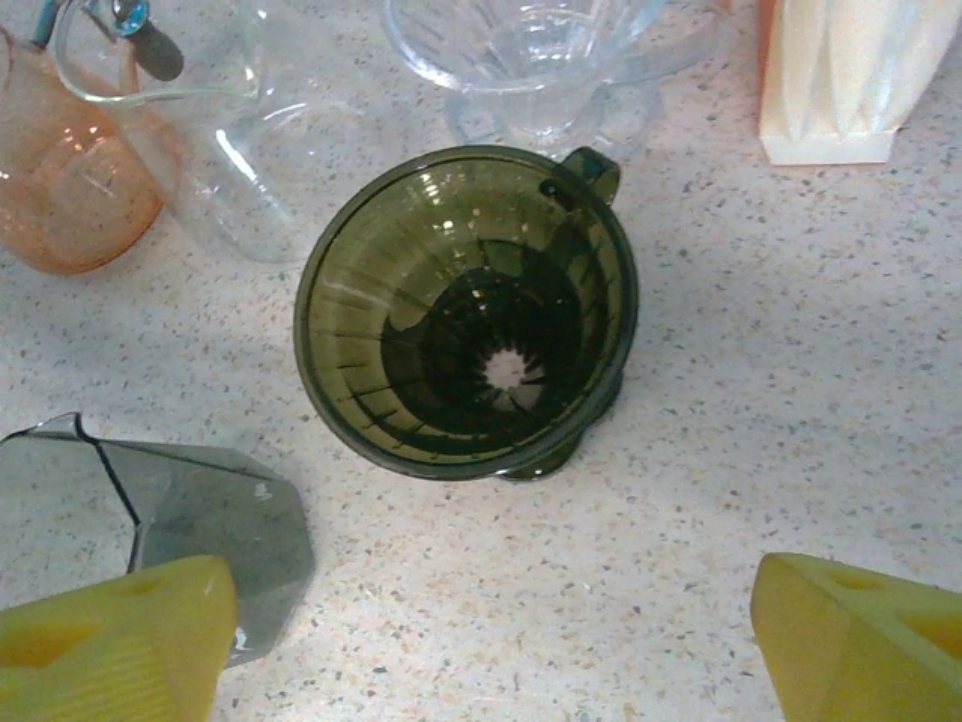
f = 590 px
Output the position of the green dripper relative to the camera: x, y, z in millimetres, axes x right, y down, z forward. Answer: (-7, -23, 236)
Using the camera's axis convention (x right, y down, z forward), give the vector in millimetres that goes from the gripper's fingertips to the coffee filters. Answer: (132, -143, 118)
